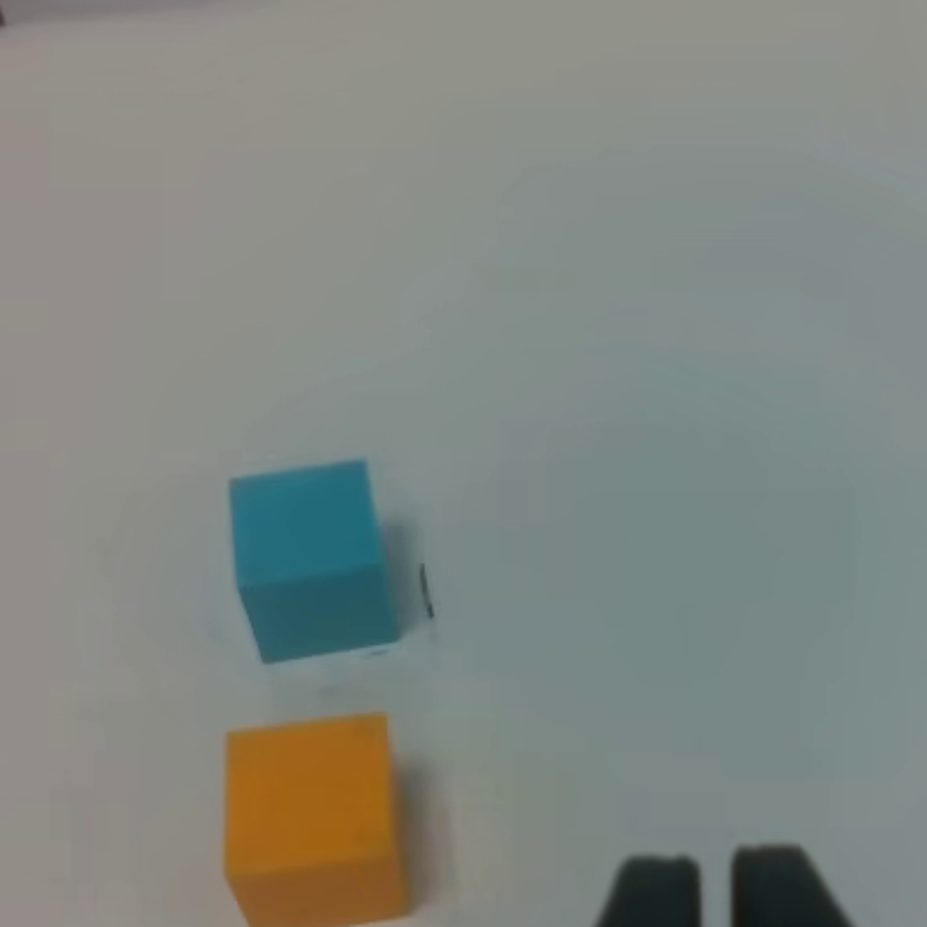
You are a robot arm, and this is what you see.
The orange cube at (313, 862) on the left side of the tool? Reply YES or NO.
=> YES
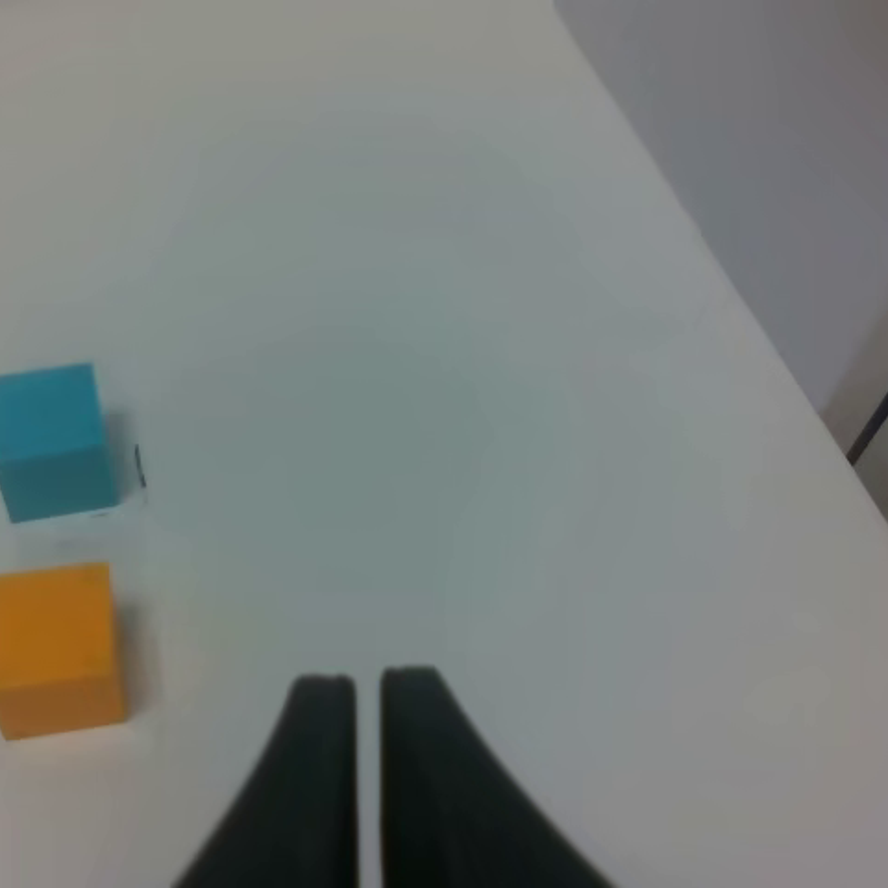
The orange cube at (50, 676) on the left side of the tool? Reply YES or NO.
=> YES
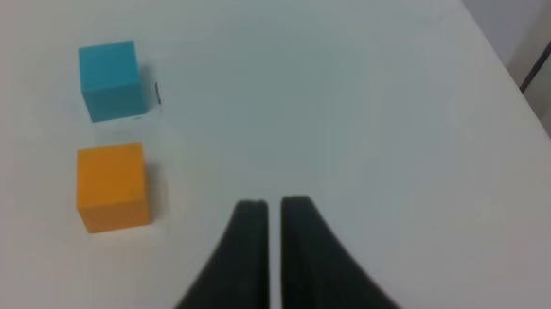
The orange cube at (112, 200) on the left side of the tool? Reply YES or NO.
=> YES
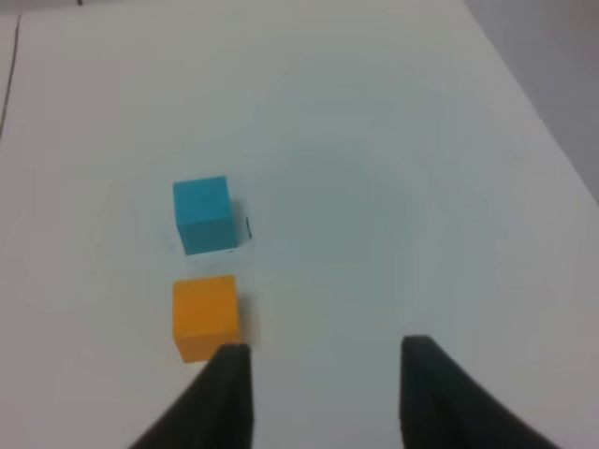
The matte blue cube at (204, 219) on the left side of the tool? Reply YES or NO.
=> YES
